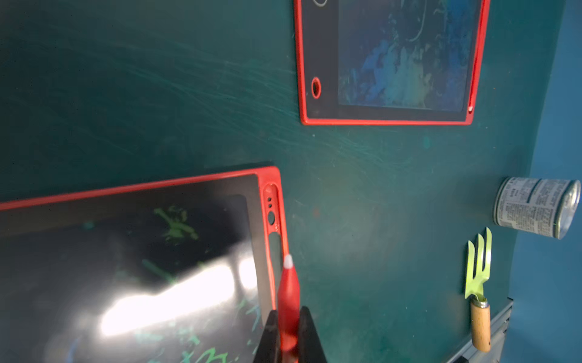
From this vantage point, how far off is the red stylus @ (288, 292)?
84 mm
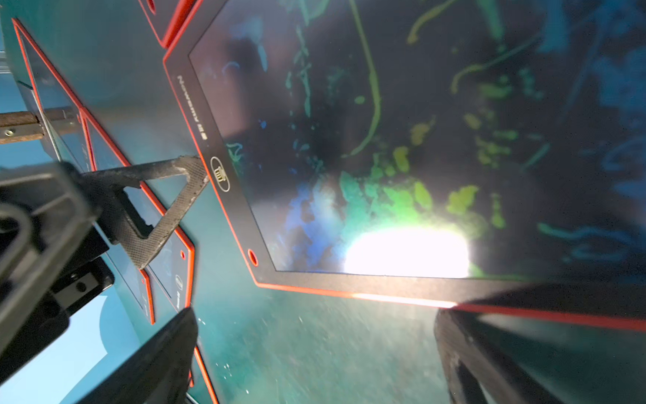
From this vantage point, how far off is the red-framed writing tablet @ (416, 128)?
77 mm
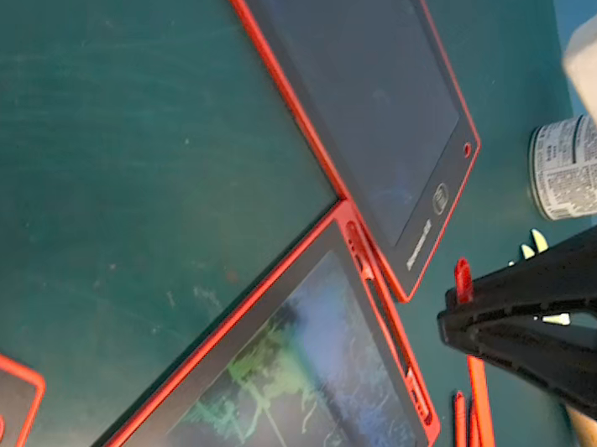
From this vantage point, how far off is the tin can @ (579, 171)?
437 mm
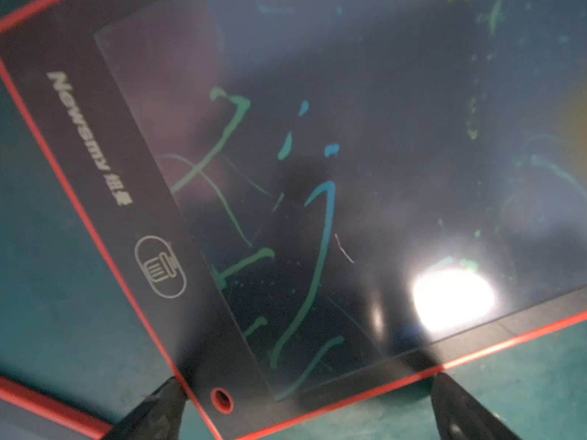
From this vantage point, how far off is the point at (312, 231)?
80 mm
